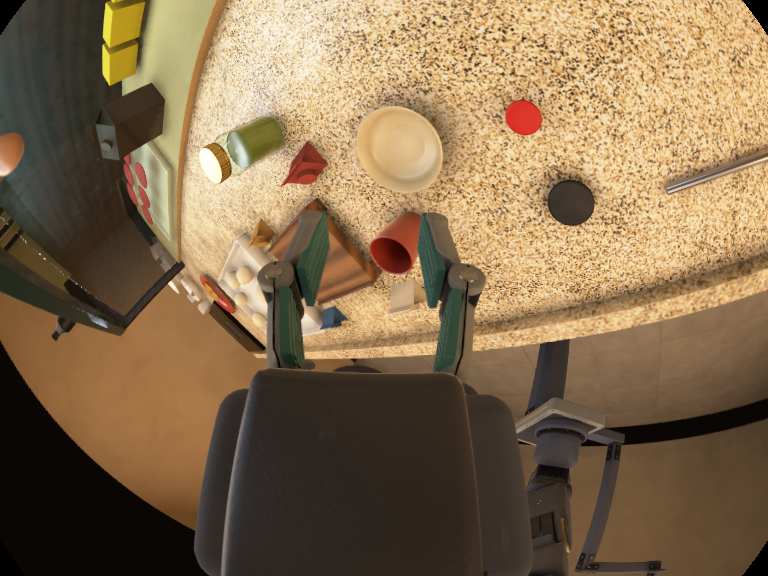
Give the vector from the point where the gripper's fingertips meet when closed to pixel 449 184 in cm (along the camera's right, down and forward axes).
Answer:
(8.8, -11.0, 19.3)

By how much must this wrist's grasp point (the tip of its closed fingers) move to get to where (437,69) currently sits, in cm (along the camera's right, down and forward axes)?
(6.3, -21.3, 9.4)

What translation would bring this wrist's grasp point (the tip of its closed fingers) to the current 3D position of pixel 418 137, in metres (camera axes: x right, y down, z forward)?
(0.046, -0.157, 0.159)

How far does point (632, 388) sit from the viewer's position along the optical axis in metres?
1.50

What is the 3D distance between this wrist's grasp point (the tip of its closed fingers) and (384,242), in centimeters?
26.3

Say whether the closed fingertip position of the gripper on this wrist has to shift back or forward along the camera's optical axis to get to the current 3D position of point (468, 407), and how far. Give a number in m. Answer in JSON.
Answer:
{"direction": "back", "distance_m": 0.081}

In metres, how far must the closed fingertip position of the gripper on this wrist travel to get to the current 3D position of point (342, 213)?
0.34

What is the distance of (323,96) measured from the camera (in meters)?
0.31

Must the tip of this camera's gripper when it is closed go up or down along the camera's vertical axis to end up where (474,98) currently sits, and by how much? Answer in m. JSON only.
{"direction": "up", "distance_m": 0.181}

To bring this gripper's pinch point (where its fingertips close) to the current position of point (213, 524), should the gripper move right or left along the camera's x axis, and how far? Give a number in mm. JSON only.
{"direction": "left", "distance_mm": 27}

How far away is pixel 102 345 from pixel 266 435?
9.773ft

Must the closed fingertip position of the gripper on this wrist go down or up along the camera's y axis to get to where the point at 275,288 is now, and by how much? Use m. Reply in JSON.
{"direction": "down", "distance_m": 0.021}

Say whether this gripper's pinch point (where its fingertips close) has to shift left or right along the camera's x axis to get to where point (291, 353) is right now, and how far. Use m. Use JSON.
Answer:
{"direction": "left", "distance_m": 0.022}

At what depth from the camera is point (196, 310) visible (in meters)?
2.24

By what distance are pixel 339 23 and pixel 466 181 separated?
259 millimetres

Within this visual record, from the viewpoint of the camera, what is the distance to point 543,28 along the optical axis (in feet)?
0.48

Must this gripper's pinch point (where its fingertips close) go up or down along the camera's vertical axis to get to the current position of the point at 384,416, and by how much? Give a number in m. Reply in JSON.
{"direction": "down", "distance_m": 0.037}

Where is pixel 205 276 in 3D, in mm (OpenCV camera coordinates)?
(-875, -56, 1164)

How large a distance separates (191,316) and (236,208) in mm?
2218

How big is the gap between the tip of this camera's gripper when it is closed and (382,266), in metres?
0.25
